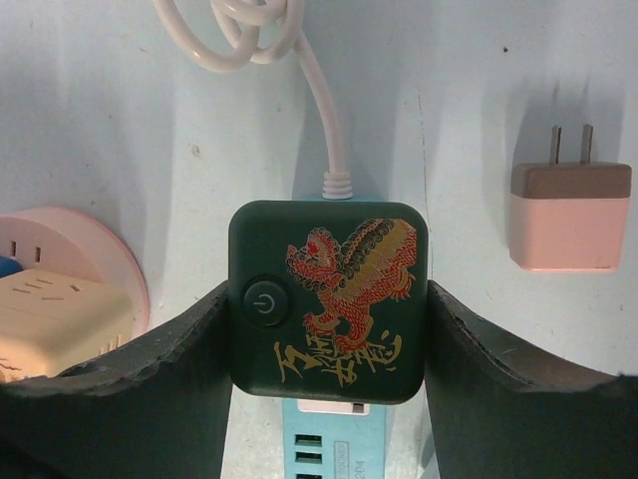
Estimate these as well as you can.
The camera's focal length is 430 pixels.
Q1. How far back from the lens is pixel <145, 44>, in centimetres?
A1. I'd estimate 20.7 centimeters.

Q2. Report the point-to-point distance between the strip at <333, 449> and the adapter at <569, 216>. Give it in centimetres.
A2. I'd say 13.7 centimeters.

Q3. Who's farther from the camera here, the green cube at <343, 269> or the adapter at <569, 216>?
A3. Looks like the adapter.

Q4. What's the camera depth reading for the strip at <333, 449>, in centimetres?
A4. 17.9 centimeters from the camera.

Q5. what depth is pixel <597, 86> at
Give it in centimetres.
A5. Approximately 18.3 centimeters.

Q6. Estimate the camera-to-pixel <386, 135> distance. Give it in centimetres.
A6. Pixel <386, 135> sits about 19.9 centimeters away.

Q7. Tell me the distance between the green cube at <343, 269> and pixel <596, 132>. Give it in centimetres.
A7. They're about 14.8 centimeters apart.

